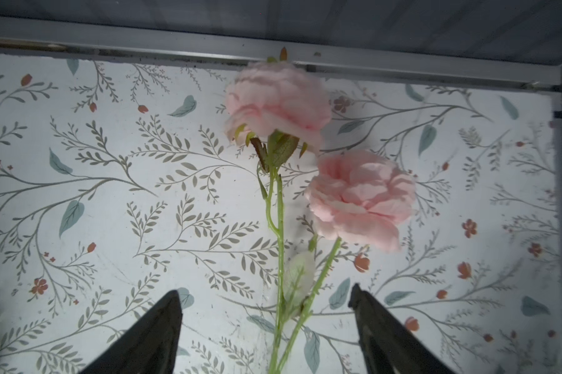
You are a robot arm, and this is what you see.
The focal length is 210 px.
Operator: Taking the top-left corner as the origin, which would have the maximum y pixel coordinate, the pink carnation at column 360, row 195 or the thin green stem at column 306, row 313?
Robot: The thin green stem
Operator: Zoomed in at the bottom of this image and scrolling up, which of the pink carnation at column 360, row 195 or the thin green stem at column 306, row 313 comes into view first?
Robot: The thin green stem
